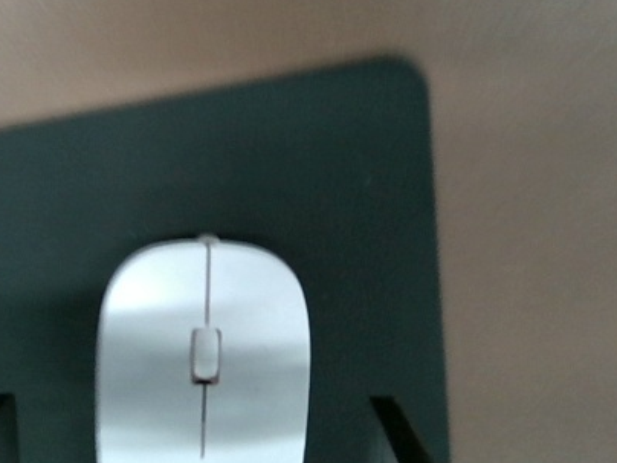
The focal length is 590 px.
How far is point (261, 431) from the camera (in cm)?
16.8
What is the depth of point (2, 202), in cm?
16.3
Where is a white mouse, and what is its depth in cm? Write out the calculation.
Pixel: (203, 339)
Opposite edges: (96, 396), (307, 396)
Apparent size = 307 - 96 = 211 px
Physical size ~ 5.9 cm
Distance = focal length * physical size / apparent size = 590 * 5.9 / 211 = 16.5 cm
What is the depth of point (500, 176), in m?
0.167
